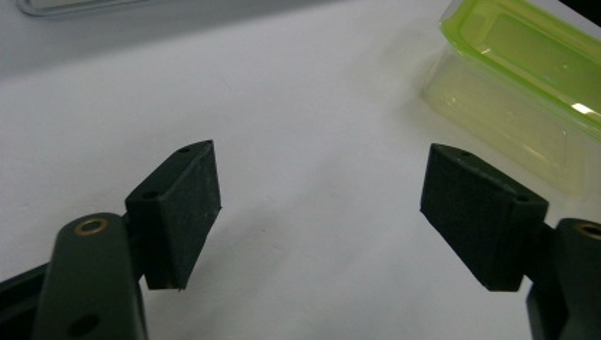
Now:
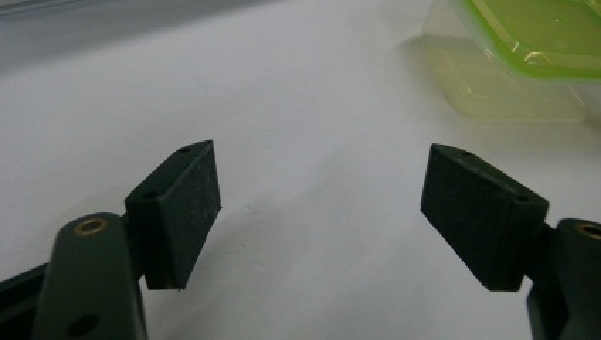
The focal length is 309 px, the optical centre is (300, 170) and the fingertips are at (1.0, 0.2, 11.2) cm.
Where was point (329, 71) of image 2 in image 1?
[334, 85]
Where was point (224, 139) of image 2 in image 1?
[226, 142]
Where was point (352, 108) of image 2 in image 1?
[355, 119]
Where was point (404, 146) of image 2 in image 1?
[405, 155]
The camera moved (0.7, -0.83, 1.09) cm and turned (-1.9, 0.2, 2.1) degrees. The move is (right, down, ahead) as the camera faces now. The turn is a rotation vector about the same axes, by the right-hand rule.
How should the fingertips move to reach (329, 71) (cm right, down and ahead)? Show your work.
Match in image 1: (334, 85)
Lens distortion: small
Without the rotation = (334, 85) rotated by (1.9, -0.2, -2.1) degrees = (330, 73)
Parallax in y = 73 - 71 = 2 px, too small to triangulate
Depth by eye ≈ 19.2 cm
Right of the camera = (x - centre x) * depth / focal length = (329 - 300) * 19.2 / 309 = 1.8 cm
Down from the camera = (y - centre y) * depth / focal length = (71 - 170) * 19.2 / 309 = -6.2 cm
Offset = (right, down, depth) - fingertips = (1.8, -6.2, 19.2) - (1.0, 0.2, 11.2) = (0.8, -6.4, 8.0) cm
Is that point where the fingertips would close? no
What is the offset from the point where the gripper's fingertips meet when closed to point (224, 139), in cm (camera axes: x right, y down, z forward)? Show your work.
Match in image 1: (226, 142)
Lens distortion: small
Without the rotation = (226, 142) rotated by (1.9, -0.2, -2.1) degrees = (223, 134)
Parallax in y = 134 - 139 = -5 px, too small to triangulate
Depth by eye ≈ 14.7 cm
Right of the camera = (x - centre x) * depth / focal length = (224 - 300) * 14.7 / 309 = -3.6 cm
Down from the camera = (y - centre y) * depth / focal length = (139 - 170) * 14.7 / 309 = -1.5 cm
Offset = (right, down, depth) - fingertips = (-3.6, -1.5, 14.7) - (1.0, 0.2, 11.2) = (-4.6, -1.7, 3.5) cm
Is that point where the fingertips would close? no
